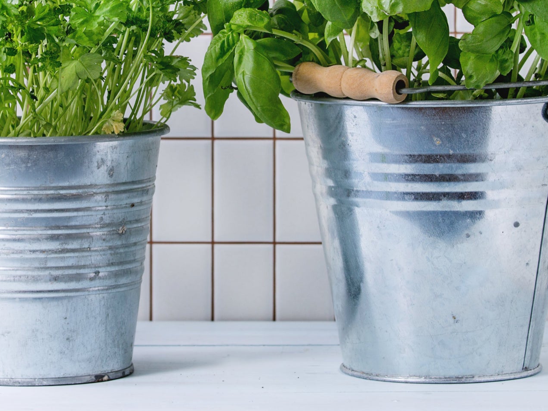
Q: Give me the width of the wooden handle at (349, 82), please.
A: around 0.016 m
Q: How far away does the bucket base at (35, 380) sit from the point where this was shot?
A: around 0.674 m
